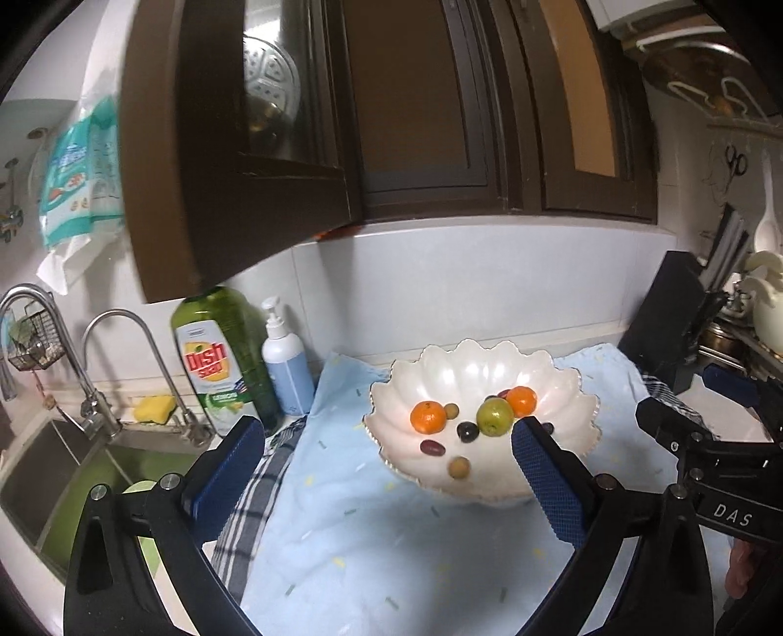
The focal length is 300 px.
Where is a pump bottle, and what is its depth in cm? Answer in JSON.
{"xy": [287, 361], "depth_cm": 38.7}
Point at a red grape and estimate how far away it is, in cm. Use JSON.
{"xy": [433, 448], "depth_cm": 33.6}
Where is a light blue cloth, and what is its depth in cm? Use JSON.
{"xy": [372, 538], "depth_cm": 24.9}
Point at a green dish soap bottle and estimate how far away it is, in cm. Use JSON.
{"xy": [223, 361], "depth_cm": 33.6}
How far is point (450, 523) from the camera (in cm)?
25.7
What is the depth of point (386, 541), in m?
0.24
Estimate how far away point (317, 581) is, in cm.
20.4
